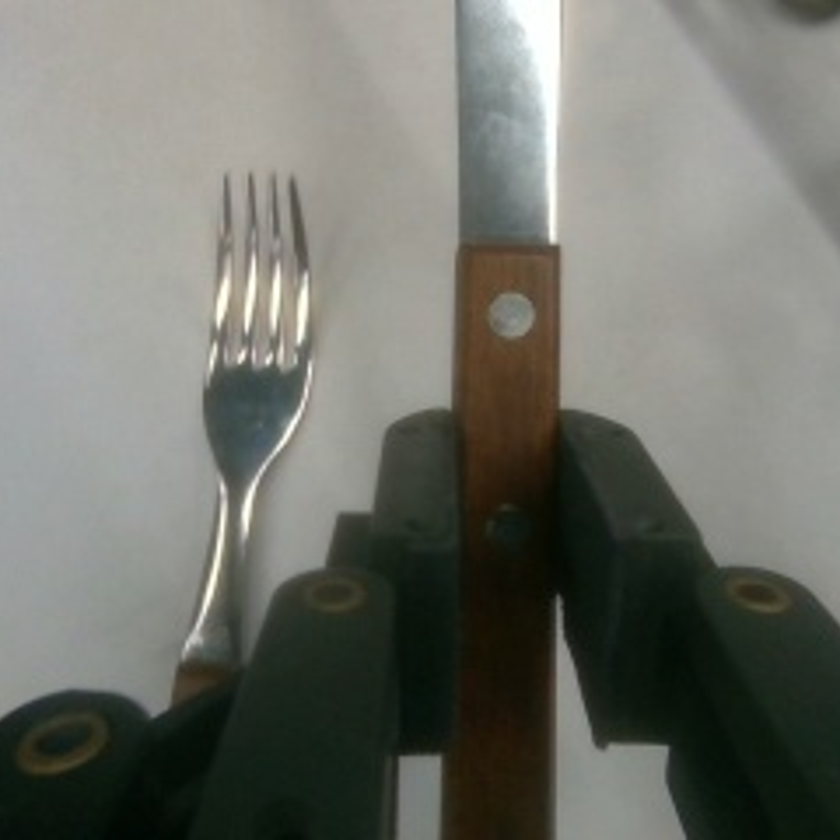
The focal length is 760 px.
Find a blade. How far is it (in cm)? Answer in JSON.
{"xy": [505, 78], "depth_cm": 8.5}
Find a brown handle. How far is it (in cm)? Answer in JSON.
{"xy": [505, 358], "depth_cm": 8.5}
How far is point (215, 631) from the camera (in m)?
0.163
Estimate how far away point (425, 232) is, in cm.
18.3
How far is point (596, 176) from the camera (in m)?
0.185
